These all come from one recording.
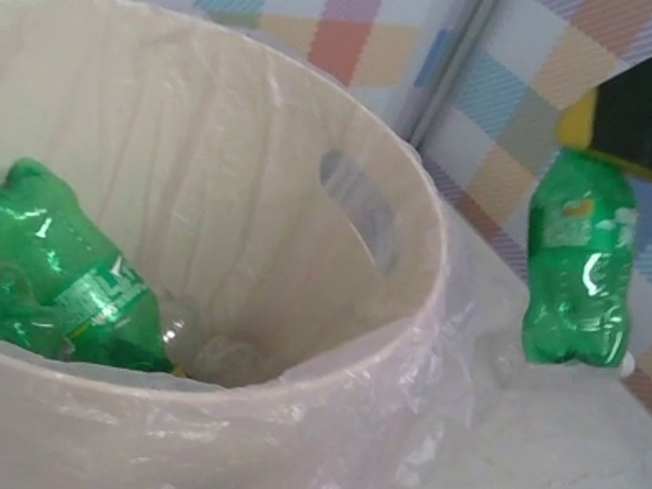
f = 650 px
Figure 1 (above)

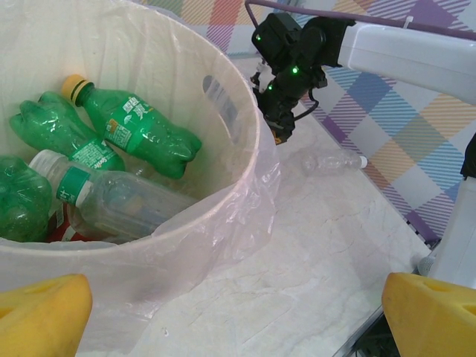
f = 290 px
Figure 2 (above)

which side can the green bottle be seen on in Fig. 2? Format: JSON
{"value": "left"}
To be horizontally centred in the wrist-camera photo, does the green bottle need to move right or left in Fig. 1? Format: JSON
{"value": "left"}
